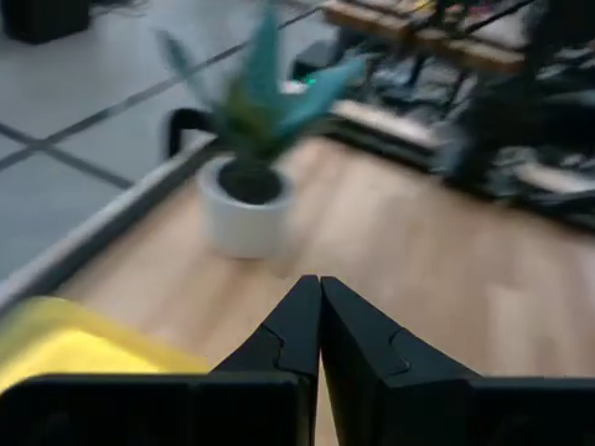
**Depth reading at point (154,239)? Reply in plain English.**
Somewhere near 439 millimeters.

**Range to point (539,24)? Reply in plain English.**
Estimated at 500 millimeters.

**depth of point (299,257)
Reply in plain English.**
It's roughly 466 millimeters from the lens.

